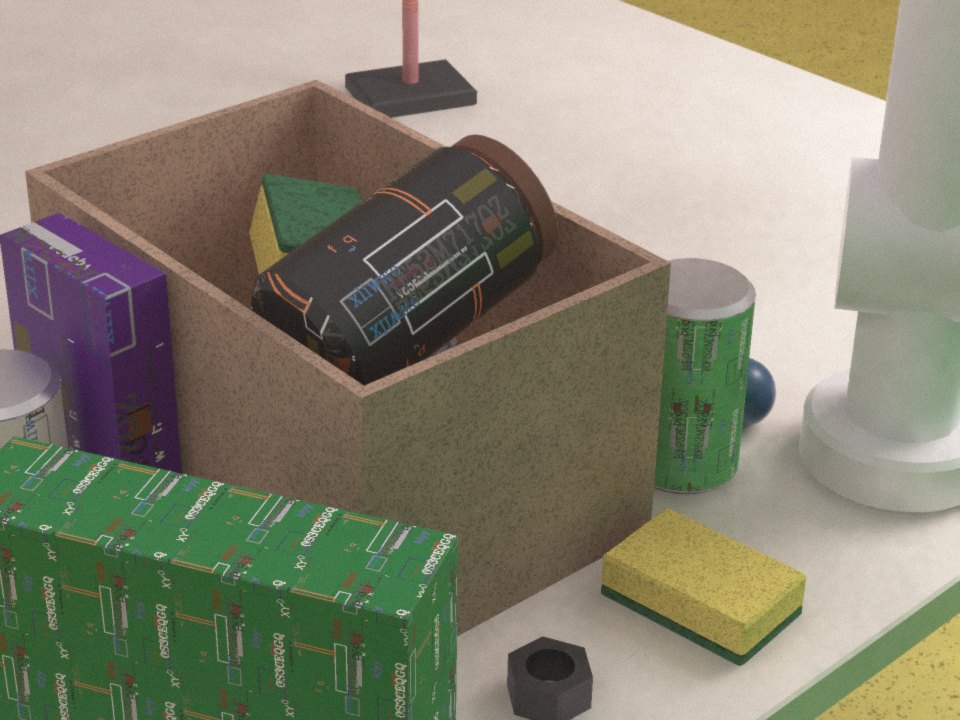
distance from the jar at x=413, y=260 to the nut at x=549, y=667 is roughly 0.214 meters
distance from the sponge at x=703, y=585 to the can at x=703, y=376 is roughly 0.127 meters
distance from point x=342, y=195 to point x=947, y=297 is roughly 0.339 meters
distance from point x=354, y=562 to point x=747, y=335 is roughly 0.353 meters
